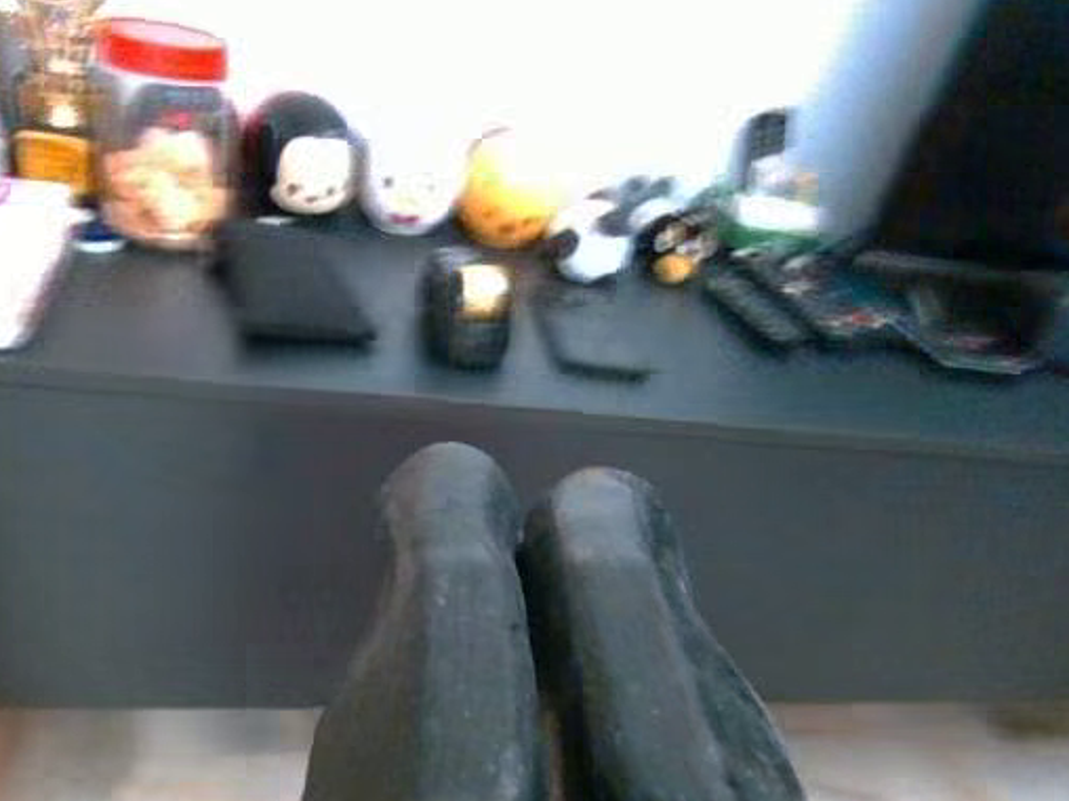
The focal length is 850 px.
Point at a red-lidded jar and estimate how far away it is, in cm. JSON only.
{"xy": [165, 129], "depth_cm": 67.8}
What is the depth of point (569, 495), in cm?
9.0
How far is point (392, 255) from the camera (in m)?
0.806
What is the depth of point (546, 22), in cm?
85.7
